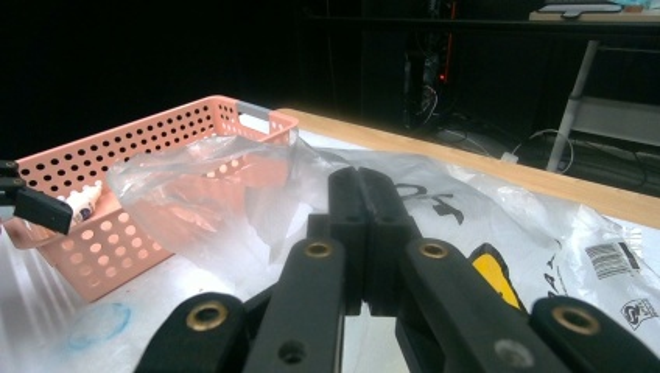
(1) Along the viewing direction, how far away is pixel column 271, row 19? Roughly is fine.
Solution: That's 1.42 metres.
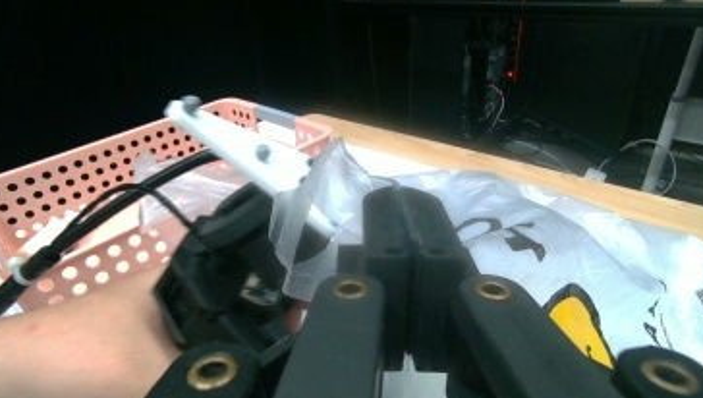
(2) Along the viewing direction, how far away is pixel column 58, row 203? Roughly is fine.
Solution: That's 0.45 metres.
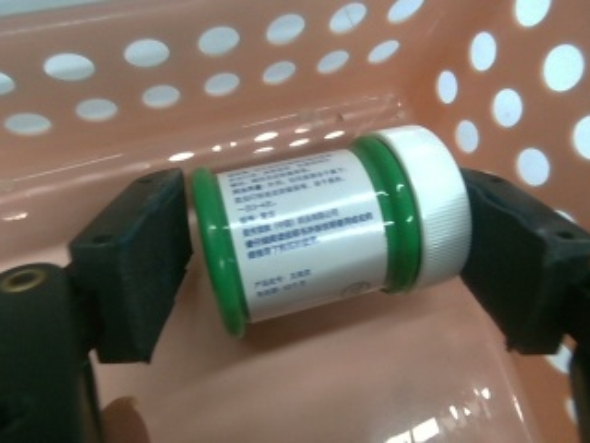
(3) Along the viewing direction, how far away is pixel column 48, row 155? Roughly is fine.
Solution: That's 0.10 metres.
